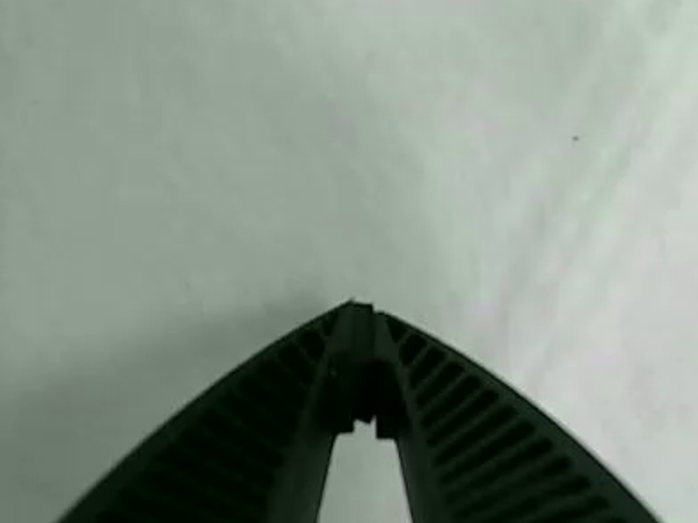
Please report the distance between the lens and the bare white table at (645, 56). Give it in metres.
0.121 metres

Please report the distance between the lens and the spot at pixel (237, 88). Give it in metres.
0.134 metres

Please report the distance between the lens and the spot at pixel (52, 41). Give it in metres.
0.139 metres

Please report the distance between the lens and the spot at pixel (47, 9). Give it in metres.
0.139 metres

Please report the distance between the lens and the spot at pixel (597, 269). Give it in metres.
0.127 metres

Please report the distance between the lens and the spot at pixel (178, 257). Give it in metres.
0.141 metres

